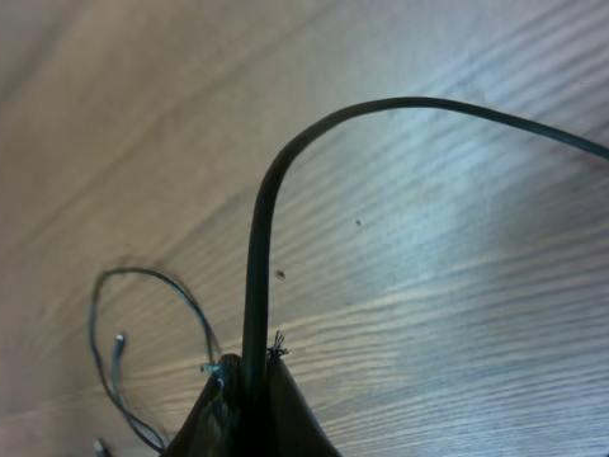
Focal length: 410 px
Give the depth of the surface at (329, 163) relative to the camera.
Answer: Approx. 310 mm
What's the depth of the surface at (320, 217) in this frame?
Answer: Approx. 320 mm
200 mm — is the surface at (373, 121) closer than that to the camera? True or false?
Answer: False
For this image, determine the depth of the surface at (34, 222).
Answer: Approx. 476 mm
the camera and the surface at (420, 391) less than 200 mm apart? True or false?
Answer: False
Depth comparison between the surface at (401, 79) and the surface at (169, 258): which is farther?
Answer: The surface at (169, 258)
